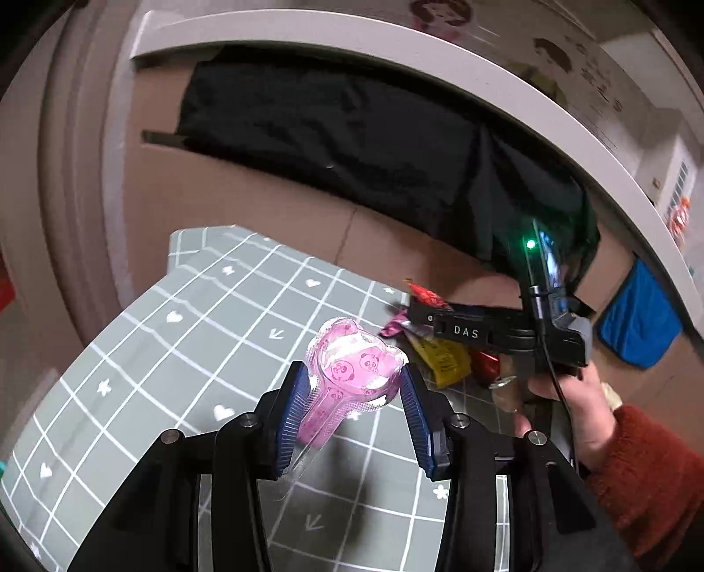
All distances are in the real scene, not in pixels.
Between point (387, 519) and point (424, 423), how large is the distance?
14.1 cm

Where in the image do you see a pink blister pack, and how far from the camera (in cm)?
[347, 378], 11.9 cm

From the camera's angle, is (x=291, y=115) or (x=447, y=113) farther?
(x=291, y=115)

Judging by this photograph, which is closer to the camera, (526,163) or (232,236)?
(526,163)

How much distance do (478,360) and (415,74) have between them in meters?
0.337

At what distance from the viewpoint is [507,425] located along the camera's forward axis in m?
0.250

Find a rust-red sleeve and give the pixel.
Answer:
(650, 474)

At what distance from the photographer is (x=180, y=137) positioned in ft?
1.061

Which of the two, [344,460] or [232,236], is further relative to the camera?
[232,236]

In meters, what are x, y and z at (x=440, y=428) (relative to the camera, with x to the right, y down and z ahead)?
(0.026, 0.039, 0.071)

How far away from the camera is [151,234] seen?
17.06 inches

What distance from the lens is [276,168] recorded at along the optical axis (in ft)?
1.076

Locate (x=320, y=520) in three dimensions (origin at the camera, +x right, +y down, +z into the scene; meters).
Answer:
(-0.021, 0.149, 0.135)

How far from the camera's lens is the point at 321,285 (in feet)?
1.103

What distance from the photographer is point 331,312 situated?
305 millimetres

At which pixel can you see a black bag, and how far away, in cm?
[352, 145], 28.1 cm

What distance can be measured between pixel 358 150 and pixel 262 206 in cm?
16.6

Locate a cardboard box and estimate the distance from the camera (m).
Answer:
[145,185], 0.376 m

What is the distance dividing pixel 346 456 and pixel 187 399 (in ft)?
0.424

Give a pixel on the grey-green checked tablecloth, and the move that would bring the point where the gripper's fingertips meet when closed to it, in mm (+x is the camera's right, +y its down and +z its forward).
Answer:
[185,334], offset (-152, -1, 81)

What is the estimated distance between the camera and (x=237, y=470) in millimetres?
52

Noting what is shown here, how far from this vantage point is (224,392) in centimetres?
18.7
